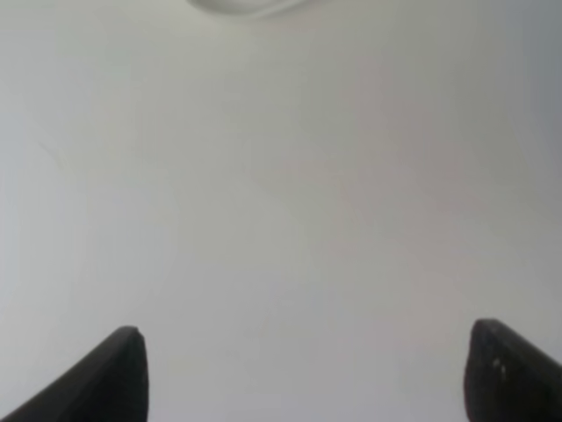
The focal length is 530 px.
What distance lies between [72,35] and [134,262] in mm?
108

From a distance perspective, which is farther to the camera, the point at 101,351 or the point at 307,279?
the point at 307,279

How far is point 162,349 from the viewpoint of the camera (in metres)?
0.274

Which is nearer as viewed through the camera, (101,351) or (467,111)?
(101,351)

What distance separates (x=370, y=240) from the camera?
0.889 feet

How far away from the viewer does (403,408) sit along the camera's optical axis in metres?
0.295

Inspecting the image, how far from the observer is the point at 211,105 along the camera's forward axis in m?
0.252

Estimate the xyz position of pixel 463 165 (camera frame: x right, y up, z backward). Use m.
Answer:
(0.092, 0.021, -0.269)

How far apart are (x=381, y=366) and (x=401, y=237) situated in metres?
0.072

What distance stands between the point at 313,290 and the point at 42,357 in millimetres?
138

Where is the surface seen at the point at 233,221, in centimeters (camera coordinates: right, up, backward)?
(-2.3, -0.7, -26.5)

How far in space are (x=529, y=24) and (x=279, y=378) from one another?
21.4 cm

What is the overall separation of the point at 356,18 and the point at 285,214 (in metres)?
0.098

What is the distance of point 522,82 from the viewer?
0.262m

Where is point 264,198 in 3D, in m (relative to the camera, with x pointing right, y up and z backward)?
(-0.008, 0.005, -0.263)

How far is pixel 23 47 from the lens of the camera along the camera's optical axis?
0.237 metres

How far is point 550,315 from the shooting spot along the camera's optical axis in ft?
0.962

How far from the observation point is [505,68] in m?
0.258

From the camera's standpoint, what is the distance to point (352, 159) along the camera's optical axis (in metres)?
0.262

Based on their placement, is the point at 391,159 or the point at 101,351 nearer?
the point at 101,351

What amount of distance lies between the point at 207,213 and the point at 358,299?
3.53 inches
